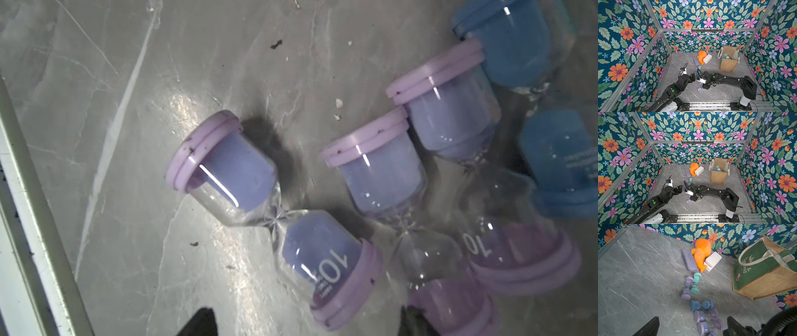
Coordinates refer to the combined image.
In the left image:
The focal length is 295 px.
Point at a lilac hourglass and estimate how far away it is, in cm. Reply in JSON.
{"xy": [274, 219], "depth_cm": 16.3}
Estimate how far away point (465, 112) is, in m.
0.127
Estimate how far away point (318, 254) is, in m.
0.131
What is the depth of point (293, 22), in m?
0.161
